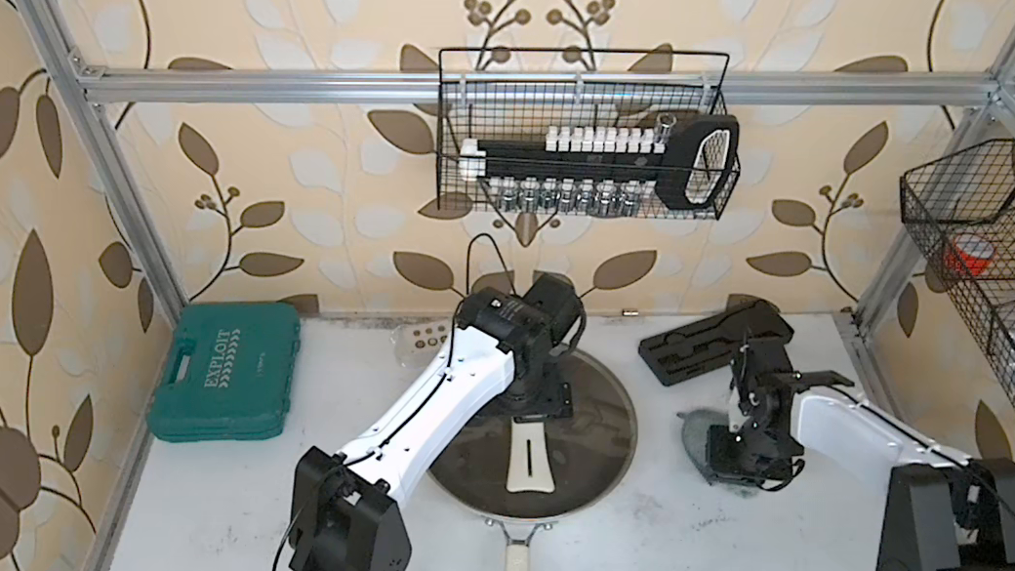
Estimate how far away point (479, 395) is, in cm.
65.2
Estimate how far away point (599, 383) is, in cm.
104.2
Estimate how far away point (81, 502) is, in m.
0.98
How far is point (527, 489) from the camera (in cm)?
85.2
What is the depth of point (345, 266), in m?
1.19
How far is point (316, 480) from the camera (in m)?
0.58
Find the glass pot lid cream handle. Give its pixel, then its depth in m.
(518, 469), 0.870 m
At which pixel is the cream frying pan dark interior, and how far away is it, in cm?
(516, 520), 91.0 cm
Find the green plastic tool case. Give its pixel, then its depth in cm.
(234, 367), 109.2 cm
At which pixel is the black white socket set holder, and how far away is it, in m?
(574, 171), 0.872 m
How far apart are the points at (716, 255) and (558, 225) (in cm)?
27.1
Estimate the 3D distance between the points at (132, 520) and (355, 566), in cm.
56.0
